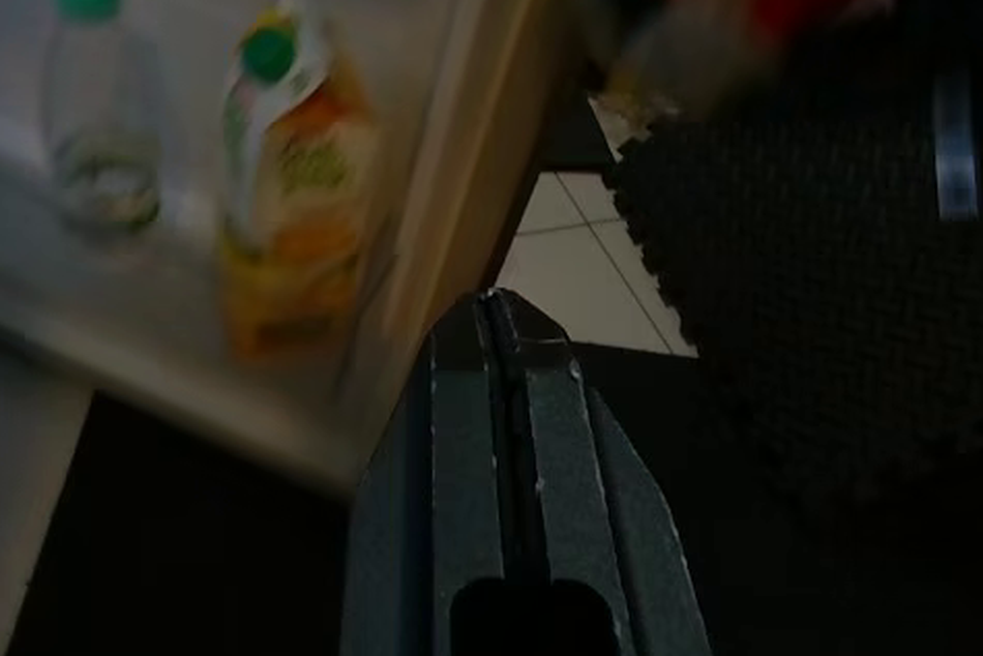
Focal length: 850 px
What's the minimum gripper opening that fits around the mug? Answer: I can't find the mug in this picture.
The carton: how wide? Answer: The breadth of the carton is about 6.7cm.
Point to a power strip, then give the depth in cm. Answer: This image doesn't seem to have a power strip in it.
